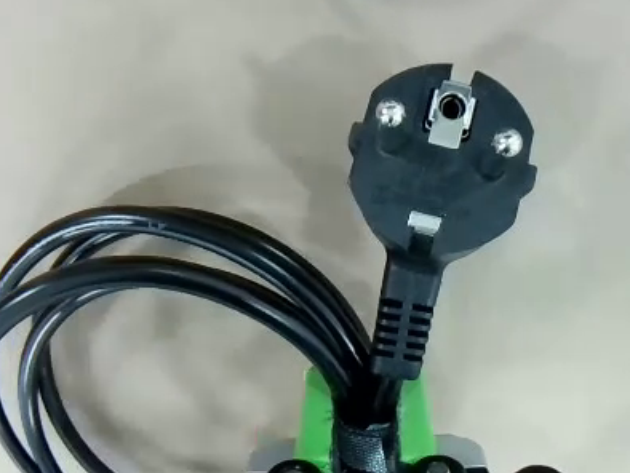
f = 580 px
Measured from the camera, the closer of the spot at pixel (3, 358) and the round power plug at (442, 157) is the round power plug at (442, 157).
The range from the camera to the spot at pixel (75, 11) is 14 cm.
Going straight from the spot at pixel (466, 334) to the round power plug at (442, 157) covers 8 cm.
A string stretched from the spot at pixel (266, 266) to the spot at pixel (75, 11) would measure 9 cm.
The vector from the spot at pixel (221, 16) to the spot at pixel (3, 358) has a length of 13 cm.
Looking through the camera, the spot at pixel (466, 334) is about 17 cm away.
